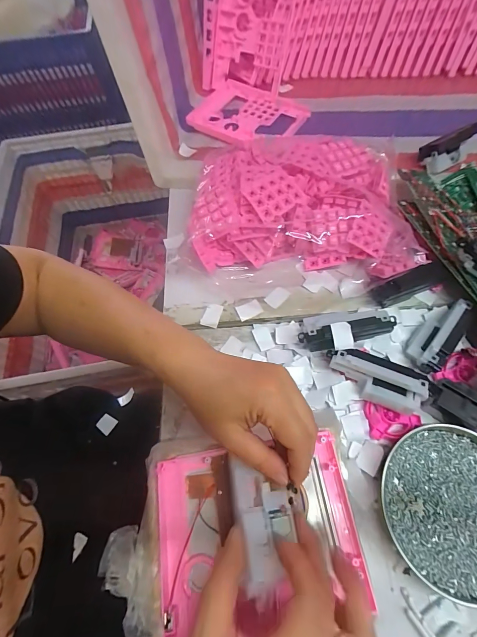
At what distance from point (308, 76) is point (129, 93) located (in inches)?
15.62

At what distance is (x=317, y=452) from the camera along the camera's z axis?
0.286m

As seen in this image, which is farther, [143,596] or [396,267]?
[396,267]

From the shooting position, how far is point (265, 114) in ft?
1.694

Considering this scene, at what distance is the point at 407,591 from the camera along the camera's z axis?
0.261 m

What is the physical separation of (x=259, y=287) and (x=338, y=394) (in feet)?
0.529

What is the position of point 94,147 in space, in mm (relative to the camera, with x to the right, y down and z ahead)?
(-473, -564, 1030)

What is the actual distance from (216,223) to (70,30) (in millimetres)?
1762

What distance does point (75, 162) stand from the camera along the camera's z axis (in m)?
1.063

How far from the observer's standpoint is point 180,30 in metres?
0.478

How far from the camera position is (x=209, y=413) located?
23.7cm

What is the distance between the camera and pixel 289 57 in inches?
21.69

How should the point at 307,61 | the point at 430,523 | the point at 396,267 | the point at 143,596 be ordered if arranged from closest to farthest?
the point at 143,596
the point at 430,523
the point at 396,267
the point at 307,61

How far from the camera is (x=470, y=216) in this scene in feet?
1.299

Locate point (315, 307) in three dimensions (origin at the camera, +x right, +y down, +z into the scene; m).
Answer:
(0.097, -0.014, 0.376)

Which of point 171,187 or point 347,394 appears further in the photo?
point 171,187

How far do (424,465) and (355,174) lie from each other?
0.342m

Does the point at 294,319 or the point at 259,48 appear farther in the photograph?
the point at 259,48

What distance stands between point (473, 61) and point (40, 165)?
3.852 ft

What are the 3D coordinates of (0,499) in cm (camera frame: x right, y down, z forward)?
(-15.4, 11.8, 20.5)

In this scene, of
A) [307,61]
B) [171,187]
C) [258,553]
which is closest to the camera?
[258,553]

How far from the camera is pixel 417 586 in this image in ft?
0.862

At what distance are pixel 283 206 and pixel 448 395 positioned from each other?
0.263m
